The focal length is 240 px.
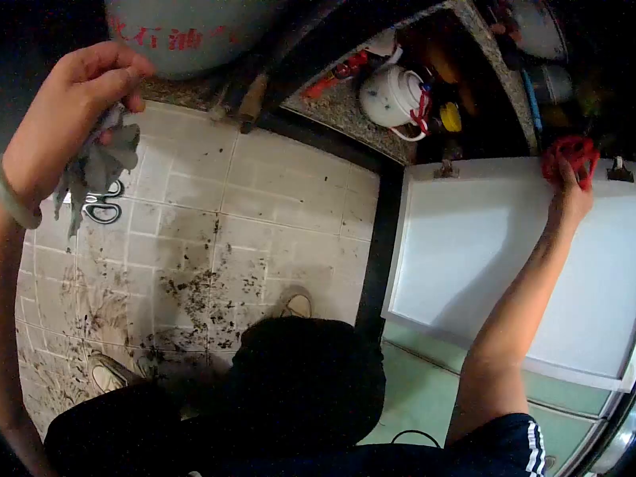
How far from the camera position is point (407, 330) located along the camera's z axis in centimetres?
48.7

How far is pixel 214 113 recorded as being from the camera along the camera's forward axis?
0.391 metres

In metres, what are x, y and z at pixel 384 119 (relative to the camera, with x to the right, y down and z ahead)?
(0.125, -0.223, 0.407)

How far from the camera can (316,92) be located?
1.222 ft

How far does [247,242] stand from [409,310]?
0.373 meters

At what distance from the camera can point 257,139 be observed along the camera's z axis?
1.557 feet

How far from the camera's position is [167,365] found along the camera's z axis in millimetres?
402

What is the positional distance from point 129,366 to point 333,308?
0.522 m

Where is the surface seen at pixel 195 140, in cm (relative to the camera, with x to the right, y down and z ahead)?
(-23.4, -18.8, 39.7)

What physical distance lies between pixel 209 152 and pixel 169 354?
1.386 feet

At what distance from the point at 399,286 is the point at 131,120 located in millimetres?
658

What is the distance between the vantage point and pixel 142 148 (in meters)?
0.339

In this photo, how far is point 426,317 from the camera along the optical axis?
452 millimetres

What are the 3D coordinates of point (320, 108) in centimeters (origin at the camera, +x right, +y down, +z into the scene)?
(0.4, -22.9, 38.5)

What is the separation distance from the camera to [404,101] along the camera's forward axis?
35.7 cm

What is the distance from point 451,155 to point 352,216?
0.958 ft

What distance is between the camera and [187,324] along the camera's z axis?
422 millimetres
